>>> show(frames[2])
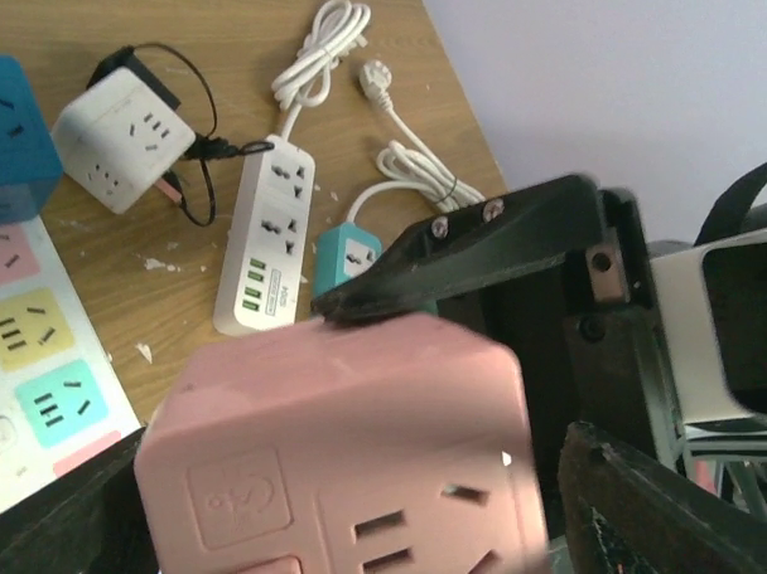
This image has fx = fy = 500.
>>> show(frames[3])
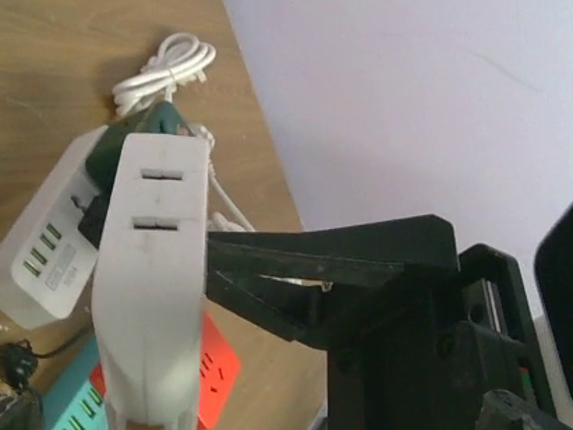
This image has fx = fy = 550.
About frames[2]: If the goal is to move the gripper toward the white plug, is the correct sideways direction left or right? left
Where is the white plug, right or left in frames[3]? left
